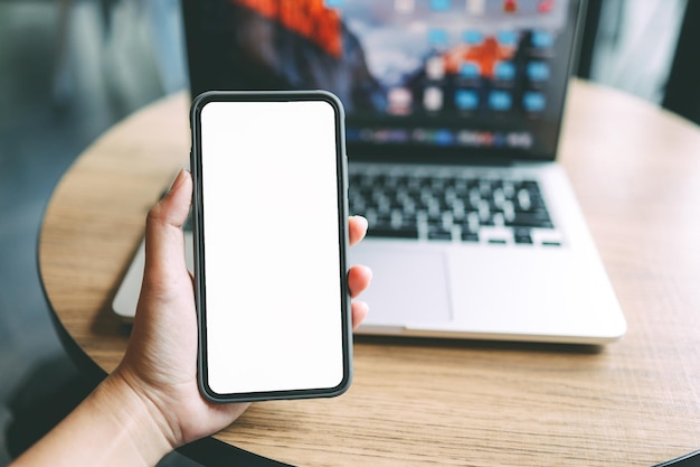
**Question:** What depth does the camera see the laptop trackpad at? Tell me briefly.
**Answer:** Around 62.2 centimeters.

